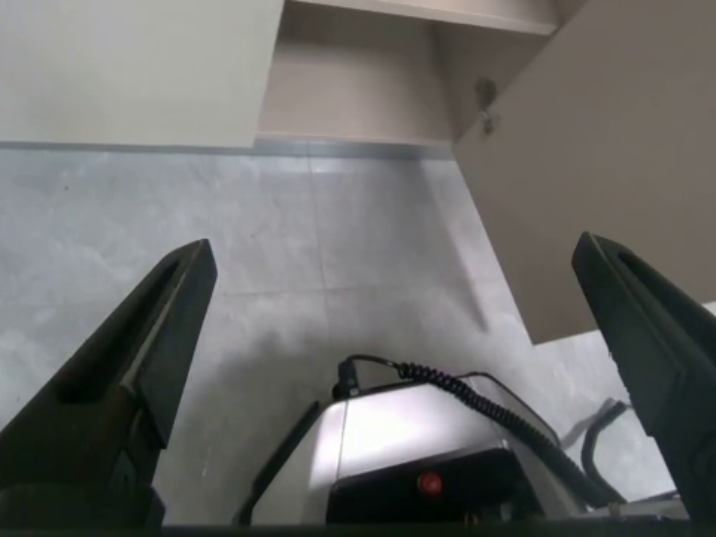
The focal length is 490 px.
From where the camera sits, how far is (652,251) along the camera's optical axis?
570 mm

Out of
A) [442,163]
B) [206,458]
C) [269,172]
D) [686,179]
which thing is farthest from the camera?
[442,163]

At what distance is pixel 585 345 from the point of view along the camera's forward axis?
1010 millimetres

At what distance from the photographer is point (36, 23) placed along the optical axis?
49.4 cm

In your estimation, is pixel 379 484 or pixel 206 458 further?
pixel 206 458

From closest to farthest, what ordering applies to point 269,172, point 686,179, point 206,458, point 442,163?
point 686,179
point 206,458
point 269,172
point 442,163

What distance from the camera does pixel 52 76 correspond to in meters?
0.567

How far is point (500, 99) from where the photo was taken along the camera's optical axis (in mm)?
763

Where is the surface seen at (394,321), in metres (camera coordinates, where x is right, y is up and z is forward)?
(0.067, -0.101, 0.898)

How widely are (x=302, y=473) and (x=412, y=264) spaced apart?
499 mm

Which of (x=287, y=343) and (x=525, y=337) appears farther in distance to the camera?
(x=525, y=337)

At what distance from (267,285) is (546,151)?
0.499 m

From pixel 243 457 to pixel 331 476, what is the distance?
0.267 m

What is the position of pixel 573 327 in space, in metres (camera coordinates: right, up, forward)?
(0.319, -0.089, 0.707)

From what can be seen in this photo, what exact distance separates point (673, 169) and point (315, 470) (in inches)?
20.86

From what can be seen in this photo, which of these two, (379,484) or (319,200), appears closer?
(379,484)

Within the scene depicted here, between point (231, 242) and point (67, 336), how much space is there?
293 millimetres

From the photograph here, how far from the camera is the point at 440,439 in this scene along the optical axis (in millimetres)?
598

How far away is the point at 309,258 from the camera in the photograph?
88.7 centimetres

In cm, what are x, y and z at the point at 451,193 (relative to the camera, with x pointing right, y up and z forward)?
(19.8, 15.8, 103.3)

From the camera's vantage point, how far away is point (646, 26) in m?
0.535

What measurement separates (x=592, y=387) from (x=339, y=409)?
2.168 feet

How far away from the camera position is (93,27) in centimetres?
51.5
